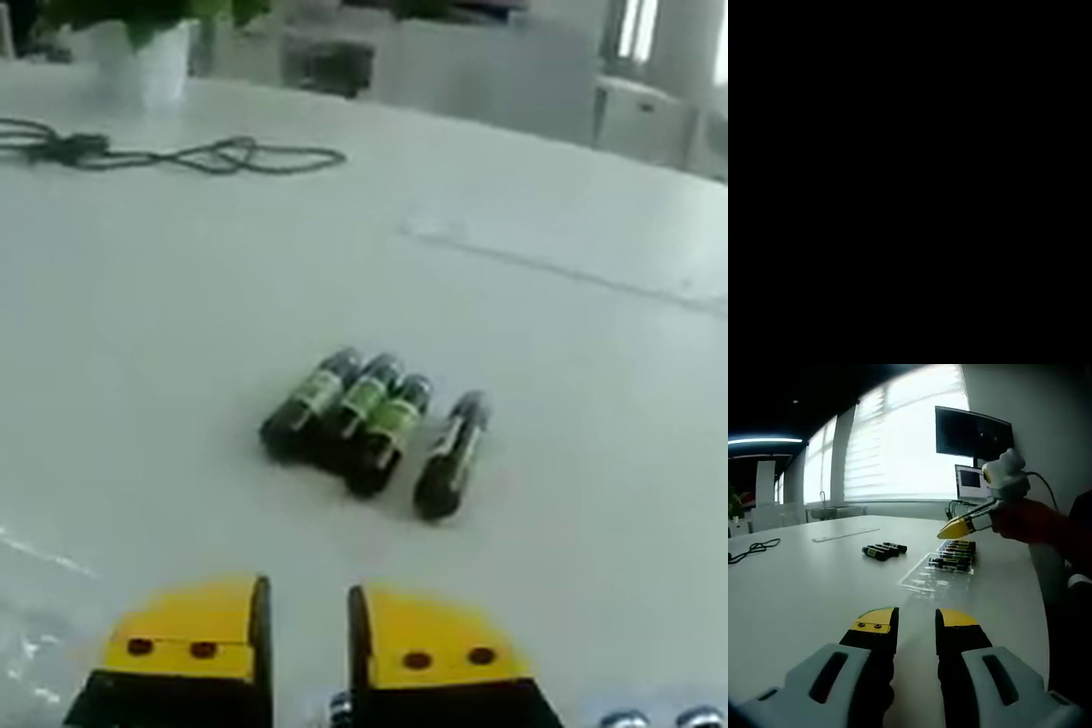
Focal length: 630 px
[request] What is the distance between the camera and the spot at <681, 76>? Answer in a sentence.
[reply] The spot at <681, 76> appears at a camera distance of 3.540 m.
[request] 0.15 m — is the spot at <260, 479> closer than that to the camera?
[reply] No
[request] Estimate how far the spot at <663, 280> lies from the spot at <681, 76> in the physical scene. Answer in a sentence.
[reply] The segment joining the spot at <681, 76> and the spot at <663, 280> has a length of 4.071 m.
